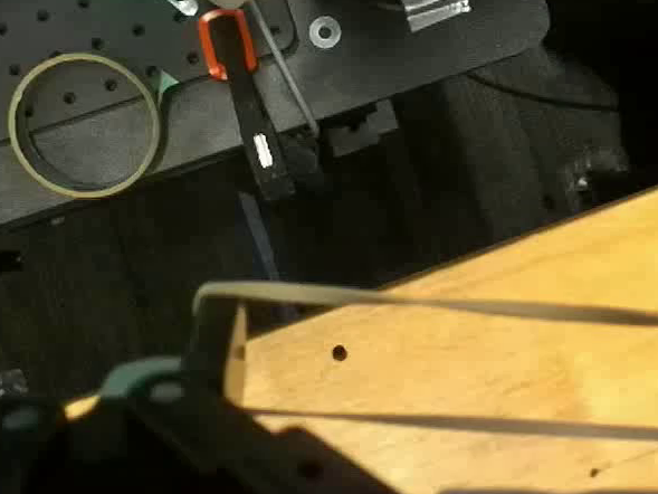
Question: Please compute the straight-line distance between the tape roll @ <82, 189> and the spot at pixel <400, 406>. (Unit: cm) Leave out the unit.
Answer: 23.8

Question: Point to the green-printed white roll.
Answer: No green-printed white roll in view.

